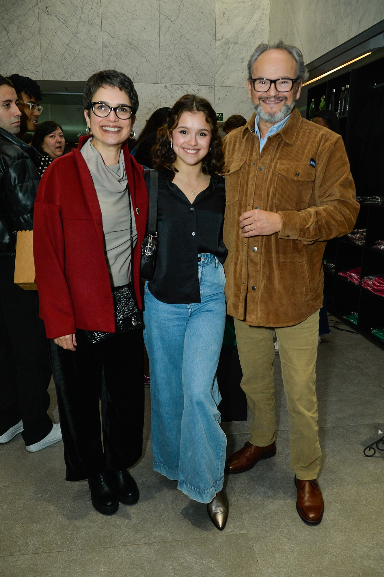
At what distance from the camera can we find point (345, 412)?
2.97 metres

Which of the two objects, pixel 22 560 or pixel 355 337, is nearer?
pixel 22 560

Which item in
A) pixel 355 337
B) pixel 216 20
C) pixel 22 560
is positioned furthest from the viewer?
pixel 216 20

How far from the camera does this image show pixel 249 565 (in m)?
1.75

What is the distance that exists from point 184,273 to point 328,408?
176 cm

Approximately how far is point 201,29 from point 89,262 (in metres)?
5.84

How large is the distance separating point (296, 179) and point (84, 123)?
6.02m

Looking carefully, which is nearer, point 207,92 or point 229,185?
point 229,185

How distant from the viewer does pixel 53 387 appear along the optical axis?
346cm

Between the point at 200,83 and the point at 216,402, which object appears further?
the point at 200,83

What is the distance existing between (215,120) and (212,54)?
5233 mm

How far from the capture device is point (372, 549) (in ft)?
5.98

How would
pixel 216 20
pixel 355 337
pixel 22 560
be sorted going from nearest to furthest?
pixel 22 560, pixel 355 337, pixel 216 20

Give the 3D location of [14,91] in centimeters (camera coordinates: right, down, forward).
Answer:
(-99, -110, 246)

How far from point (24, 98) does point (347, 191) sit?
98.5 inches

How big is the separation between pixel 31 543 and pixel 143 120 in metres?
5.82

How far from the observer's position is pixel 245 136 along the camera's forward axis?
2027 millimetres

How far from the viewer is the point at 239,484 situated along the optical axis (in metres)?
2.24

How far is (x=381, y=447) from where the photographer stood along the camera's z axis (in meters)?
2.54

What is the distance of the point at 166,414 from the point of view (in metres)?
2.03

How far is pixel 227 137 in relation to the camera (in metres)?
2.11

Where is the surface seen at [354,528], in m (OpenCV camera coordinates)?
(0.71, 1.05, 1.94)

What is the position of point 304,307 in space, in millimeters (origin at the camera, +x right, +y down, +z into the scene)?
(489, 81, 1924)
